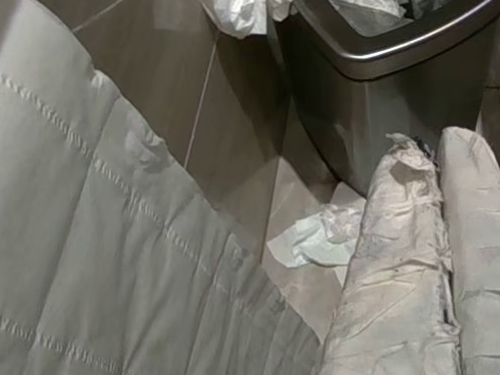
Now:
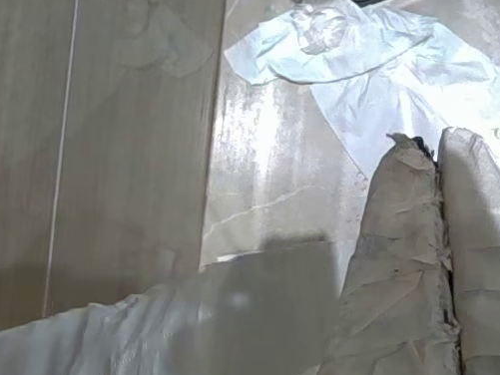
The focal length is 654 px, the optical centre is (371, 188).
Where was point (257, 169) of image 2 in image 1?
hidden
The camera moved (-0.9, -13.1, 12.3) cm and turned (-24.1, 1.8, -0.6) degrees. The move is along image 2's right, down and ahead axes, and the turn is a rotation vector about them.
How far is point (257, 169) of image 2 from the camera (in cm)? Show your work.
Match in image 1: hidden, so can't triangulate
Depth by eye ≈ 60.9 cm
